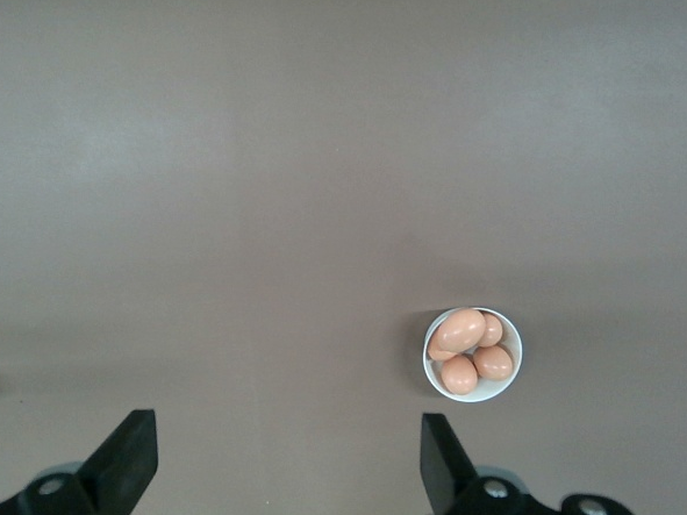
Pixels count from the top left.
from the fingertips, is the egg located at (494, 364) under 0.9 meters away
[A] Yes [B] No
A

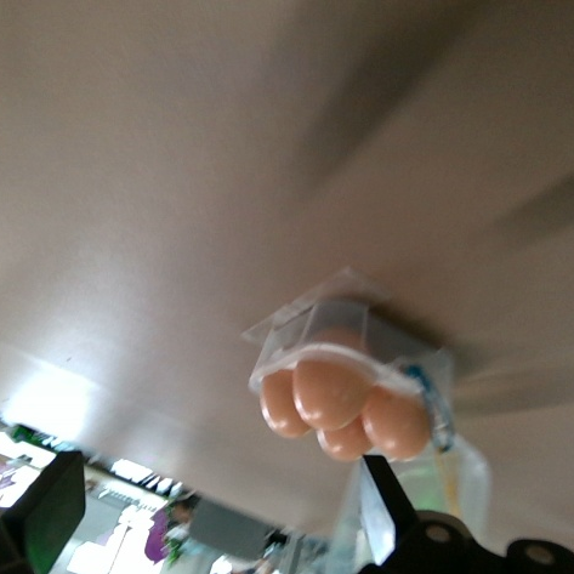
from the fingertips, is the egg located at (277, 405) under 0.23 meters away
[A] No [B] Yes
B

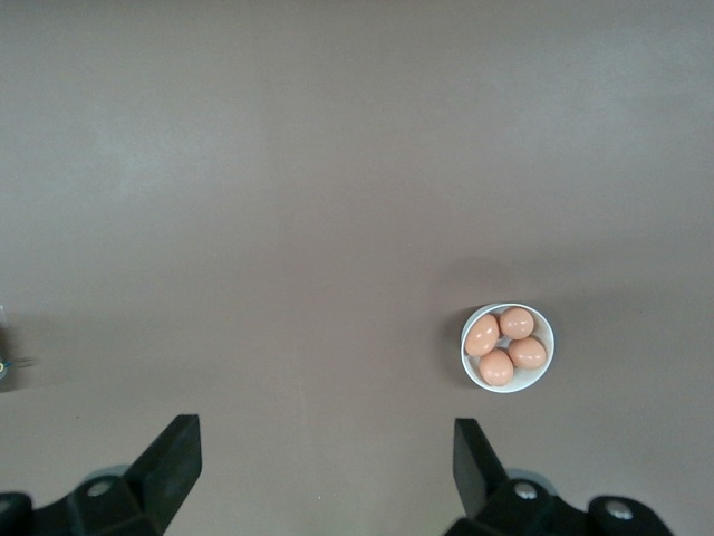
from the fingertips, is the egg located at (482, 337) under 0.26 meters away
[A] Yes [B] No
B

